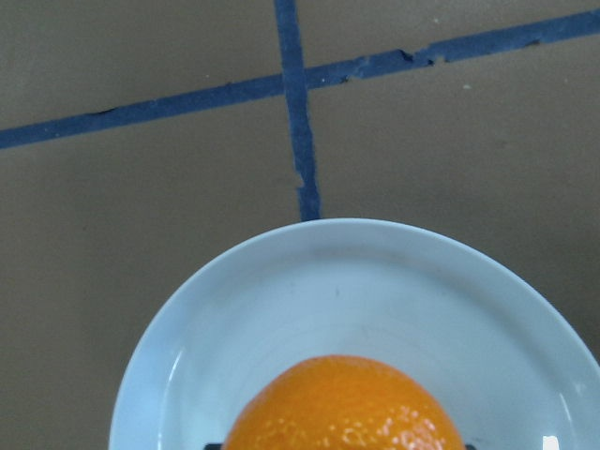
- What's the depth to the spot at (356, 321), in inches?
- Roughly 6.9 inches from the viewpoint.
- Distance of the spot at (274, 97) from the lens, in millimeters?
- It's about 194 millimeters away.
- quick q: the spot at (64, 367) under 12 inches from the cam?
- yes
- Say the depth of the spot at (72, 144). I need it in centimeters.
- That's 21.3 centimeters.
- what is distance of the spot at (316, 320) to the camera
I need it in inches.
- 7.1 inches or so.
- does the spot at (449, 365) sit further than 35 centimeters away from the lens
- no
